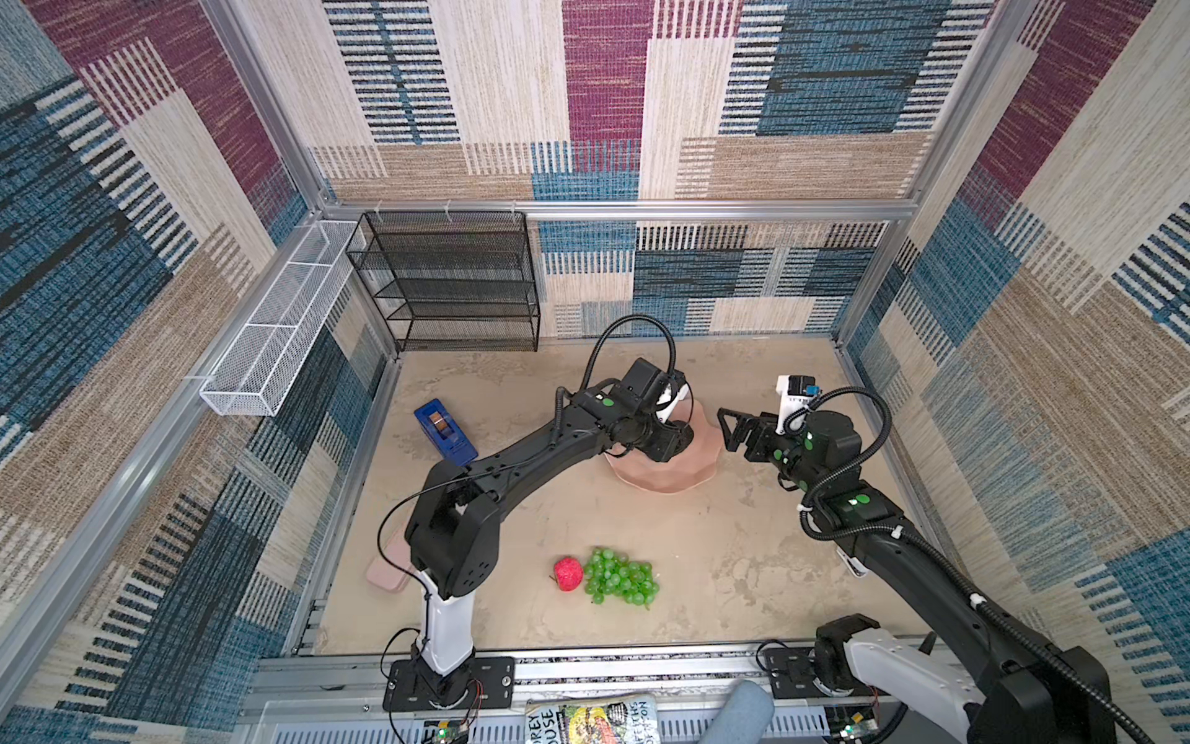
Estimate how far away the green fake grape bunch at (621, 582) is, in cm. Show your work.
Edge pixels: (584, 572), (658, 591)
Actual size ≈ 13.1 cm
Apparent size = √((658 − 584)² + (591 − 572)²) = 76 px
Focal length ≈ 470 px
Distance = focal length × actual size ÷ apparent size = 470 × 13.1 ÷ 76 = 81.0 cm
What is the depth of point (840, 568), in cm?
86.2
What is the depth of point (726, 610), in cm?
82.2
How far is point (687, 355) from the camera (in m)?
1.201
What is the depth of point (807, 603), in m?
0.825
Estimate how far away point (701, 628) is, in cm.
80.4
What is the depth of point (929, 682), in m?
0.521
